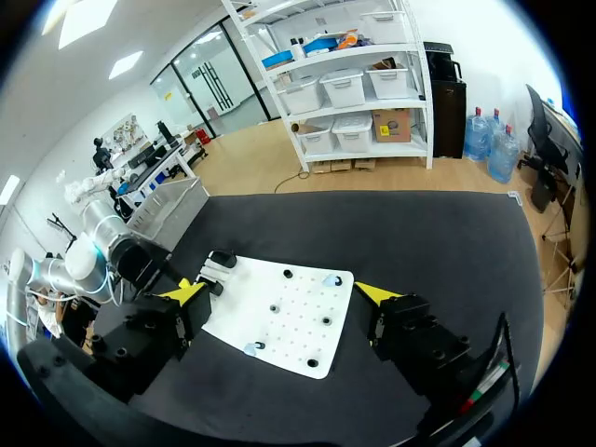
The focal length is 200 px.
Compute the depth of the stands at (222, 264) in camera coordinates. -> 0.345 meters
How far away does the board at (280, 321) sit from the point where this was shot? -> 0.254 meters
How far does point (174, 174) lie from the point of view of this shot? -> 3.464 meters
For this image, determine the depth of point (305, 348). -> 0.214 meters
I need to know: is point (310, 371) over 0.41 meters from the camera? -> no
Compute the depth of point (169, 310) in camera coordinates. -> 0.061 meters
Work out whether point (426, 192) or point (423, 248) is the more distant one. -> point (426, 192)
